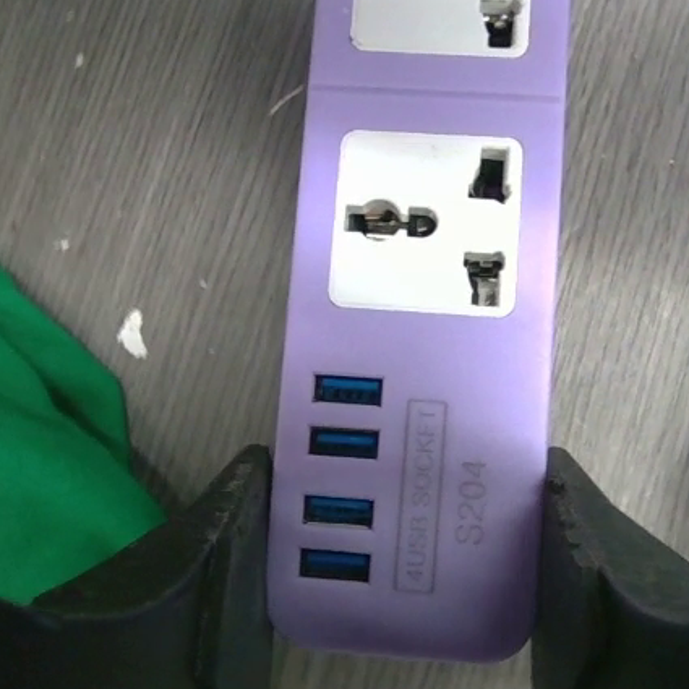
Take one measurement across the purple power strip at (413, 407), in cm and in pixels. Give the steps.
True span ≈ 10.0 cm
Endpoints: (397, 655), (436, 55)
Apparent span = √((436 - 397)² + (655 - 55)²) = 601 px
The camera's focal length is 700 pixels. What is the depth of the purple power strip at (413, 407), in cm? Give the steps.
Depth = focal length · true span / apparent span = 700 · 10.0 / 601 = 11.6 cm
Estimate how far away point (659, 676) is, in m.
0.056
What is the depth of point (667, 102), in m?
0.161
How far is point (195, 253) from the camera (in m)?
0.160
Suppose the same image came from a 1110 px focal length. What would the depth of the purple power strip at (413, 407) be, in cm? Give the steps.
Depth = focal length · true span / apparent span = 1110 · 10.0 / 601 = 18.5 cm
